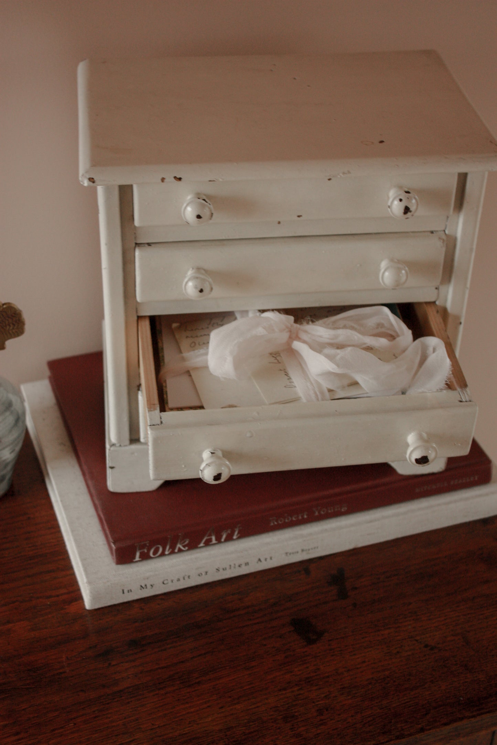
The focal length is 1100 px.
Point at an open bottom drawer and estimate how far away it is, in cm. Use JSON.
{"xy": [308, 422], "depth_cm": 75.6}
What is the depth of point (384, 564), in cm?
84.2
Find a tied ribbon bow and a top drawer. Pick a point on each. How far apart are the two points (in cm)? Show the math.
Tied ribbon bow: pixel (327, 352), depth ≈ 78.3 cm
Top drawer: pixel (290, 207), depth ≈ 76.3 cm
Gap across the image ≈ 10.4 cm
Depth gap = 78.3 − 76.3 = 2.0 cm
Straight-line distance = √(gap across the image² + depth gap²) = √(10.4² + 2.0²) = 10.6 cm
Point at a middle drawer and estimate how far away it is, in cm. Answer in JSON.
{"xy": [289, 273], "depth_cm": 79.1}
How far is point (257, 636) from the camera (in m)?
0.786
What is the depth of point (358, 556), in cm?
85.0
